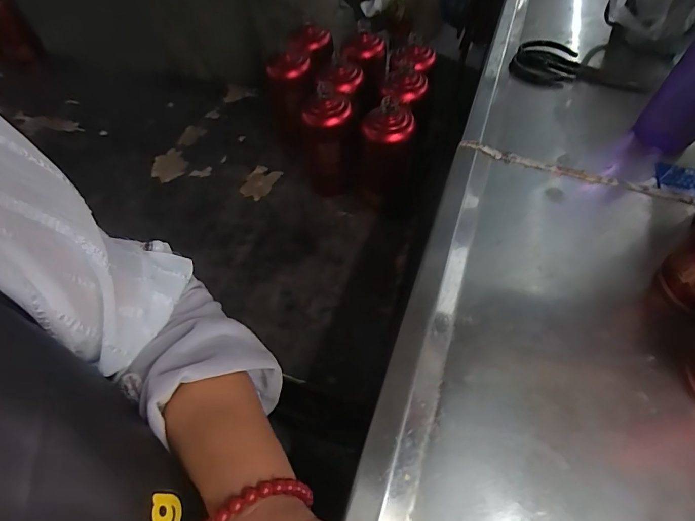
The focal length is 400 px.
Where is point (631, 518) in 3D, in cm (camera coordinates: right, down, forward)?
(19.9, 18.1, 28.1)

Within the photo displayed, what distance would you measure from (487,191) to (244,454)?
15.08 inches

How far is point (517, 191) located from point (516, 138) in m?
0.118

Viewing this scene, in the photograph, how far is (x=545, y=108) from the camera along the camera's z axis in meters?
0.594

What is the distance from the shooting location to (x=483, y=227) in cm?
44.6

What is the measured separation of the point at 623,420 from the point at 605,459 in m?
0.040

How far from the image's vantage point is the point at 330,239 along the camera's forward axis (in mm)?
653

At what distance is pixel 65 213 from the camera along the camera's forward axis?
0.702 feet

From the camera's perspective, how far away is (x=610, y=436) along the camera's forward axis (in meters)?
0.314

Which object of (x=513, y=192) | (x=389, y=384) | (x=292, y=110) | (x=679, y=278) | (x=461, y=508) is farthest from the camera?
(x=292, y=110)

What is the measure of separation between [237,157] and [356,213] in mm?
281

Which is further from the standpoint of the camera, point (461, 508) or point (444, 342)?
point (444, 342)

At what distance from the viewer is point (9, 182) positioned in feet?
0.650

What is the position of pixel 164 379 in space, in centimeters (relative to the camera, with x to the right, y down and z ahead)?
(-11.6, 7.6, 25.4)

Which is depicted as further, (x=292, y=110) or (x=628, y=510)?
(x=292, y=110)

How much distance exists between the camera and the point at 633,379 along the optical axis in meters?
0.346

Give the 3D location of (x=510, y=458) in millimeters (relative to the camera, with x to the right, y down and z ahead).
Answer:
(123, 149, 301)

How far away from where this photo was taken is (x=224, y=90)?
3.075 feet

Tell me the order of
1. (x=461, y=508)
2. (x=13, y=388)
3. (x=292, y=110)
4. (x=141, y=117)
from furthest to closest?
(x=141, y=117) → (x=292, y=110) → (x=461, y=508) → (x=13, y=388)

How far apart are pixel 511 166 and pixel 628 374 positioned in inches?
10.60

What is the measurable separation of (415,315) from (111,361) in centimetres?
23.8

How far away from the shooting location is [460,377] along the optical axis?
13.42 inches

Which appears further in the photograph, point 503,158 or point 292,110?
point 292,110
